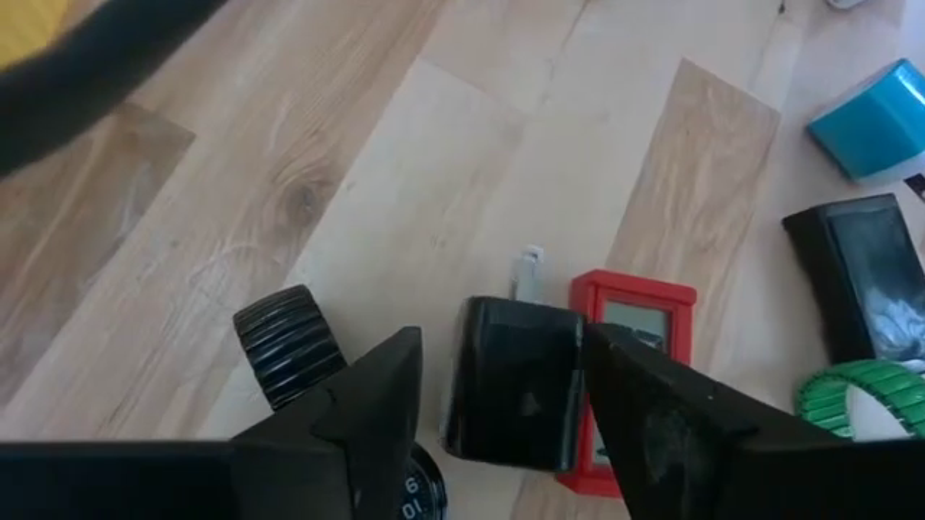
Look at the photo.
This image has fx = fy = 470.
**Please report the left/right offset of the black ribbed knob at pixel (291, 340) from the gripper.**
Left: 5.0 cm

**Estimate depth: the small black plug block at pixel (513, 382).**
11.2 cm

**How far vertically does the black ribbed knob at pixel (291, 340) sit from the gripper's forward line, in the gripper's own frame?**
Up: 0.3 cm

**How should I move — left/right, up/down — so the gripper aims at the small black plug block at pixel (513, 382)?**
Right: 0.1 cm / down: 0.9 cm

